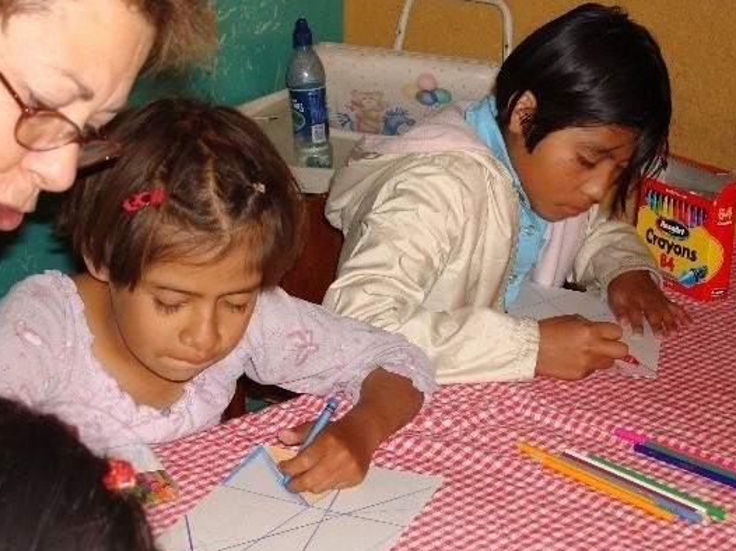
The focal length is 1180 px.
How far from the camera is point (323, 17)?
315 cm

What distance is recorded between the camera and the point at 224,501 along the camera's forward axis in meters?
1.28

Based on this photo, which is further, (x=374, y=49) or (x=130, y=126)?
(x=374, y=49)

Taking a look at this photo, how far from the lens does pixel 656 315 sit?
1.82 metres

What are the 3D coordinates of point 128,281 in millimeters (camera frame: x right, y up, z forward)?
(-293, -8, 1450)

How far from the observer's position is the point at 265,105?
285cm

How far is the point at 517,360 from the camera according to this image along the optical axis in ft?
5.23

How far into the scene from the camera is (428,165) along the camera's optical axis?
189 cm

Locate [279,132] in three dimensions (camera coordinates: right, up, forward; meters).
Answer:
(-0.21, 0.34, 2.84)

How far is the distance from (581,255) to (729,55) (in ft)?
3.19

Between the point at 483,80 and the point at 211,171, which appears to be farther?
the point at 483,80

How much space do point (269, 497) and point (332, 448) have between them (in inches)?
3.6

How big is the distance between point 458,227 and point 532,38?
1.15 feet

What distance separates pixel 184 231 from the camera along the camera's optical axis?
1420mm

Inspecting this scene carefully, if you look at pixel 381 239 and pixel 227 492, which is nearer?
pixel 227 492

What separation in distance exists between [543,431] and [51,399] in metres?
0.61

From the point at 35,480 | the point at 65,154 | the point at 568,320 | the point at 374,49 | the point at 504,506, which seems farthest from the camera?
the point at 374,49

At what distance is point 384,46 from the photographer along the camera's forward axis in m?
3.26

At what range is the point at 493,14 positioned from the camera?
3090mm

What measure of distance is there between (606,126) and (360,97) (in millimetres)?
1155

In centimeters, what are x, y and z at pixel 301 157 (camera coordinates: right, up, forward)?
(-15, 27, 272)

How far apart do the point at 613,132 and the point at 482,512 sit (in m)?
0.82

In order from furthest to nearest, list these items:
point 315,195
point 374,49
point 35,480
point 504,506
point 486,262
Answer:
1. point 374,49
2. point 315,195
3. point 486,262
4. point 504,506
5. point 35,480
